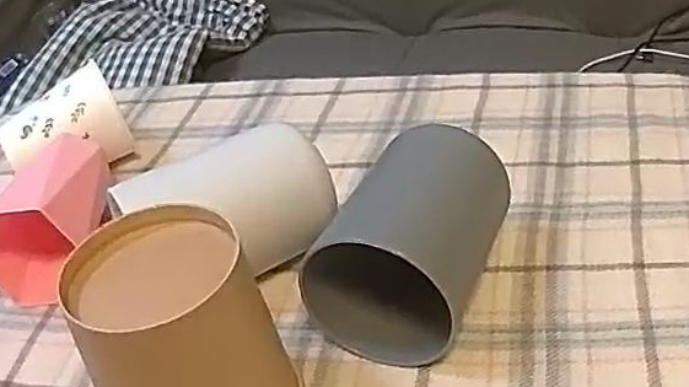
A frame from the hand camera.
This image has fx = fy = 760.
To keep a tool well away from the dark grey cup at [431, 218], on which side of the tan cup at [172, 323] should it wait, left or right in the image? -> left
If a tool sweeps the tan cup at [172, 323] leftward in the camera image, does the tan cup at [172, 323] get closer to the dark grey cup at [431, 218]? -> no
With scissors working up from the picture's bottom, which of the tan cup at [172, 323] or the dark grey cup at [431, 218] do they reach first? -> the tan cup
